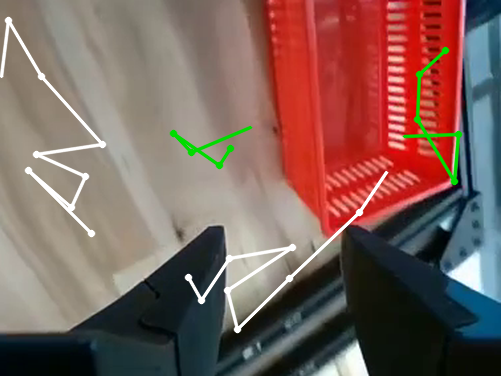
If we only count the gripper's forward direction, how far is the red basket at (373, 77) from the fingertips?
8.6 inches
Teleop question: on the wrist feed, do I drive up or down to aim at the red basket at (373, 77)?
Up
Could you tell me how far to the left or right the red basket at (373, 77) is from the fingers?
3.2 inches to the right
